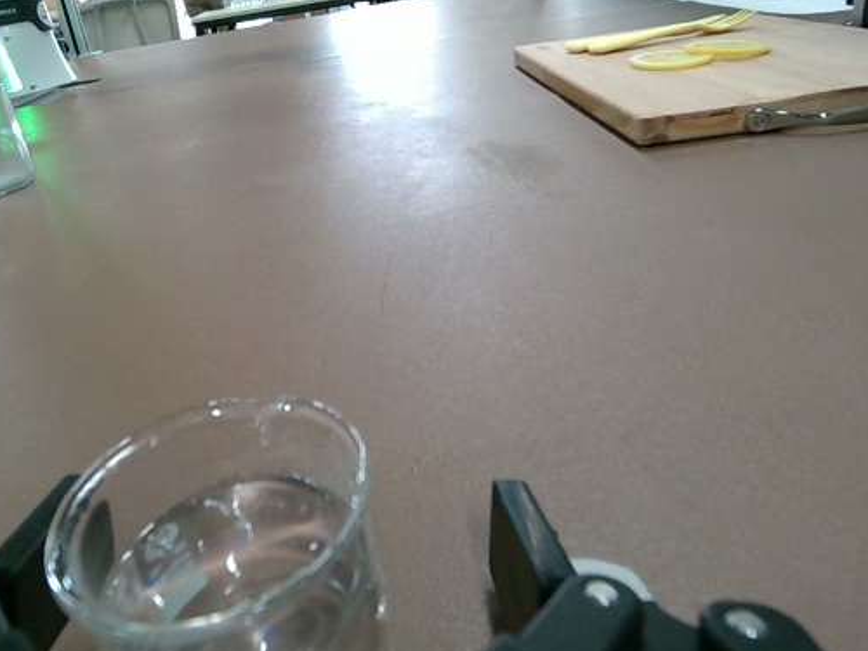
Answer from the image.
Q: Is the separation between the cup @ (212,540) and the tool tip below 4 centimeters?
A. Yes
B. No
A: A.
